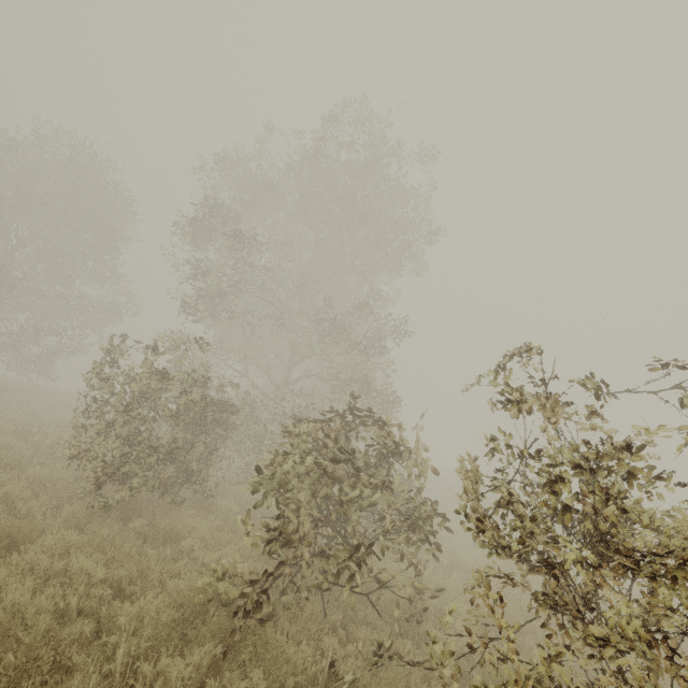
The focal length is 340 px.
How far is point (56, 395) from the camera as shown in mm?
23688

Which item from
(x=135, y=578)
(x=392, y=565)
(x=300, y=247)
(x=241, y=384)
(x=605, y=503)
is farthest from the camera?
(x=241, y=384)

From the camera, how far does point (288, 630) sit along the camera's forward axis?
5.01 metres

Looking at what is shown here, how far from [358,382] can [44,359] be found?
21971 millimetres

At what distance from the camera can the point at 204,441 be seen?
897 cm

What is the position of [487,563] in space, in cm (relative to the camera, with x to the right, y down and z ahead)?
(380, 582, 910)

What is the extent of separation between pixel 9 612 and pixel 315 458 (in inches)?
150

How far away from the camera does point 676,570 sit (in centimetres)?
162

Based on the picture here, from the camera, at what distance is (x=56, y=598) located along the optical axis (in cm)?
434

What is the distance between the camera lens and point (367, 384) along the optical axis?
13.2 meters

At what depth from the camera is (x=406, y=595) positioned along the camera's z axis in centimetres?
650

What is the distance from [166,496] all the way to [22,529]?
4.07 metres

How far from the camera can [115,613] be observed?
14.5 ft

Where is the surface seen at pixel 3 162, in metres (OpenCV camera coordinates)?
(-17.35, -9.24, 17.55)

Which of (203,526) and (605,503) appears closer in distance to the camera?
(605,503)

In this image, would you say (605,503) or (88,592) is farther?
(88,592)

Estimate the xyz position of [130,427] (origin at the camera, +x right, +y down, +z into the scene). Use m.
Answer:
(-4.75, 1.86, 7.66)

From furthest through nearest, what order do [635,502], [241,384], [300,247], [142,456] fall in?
[241,384]
[300,247]
[142,456]
[635,502]

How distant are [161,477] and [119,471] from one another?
39.1 inches

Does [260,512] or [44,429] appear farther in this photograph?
[44,429]

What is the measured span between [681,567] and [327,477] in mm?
4553

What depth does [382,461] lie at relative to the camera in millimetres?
6434
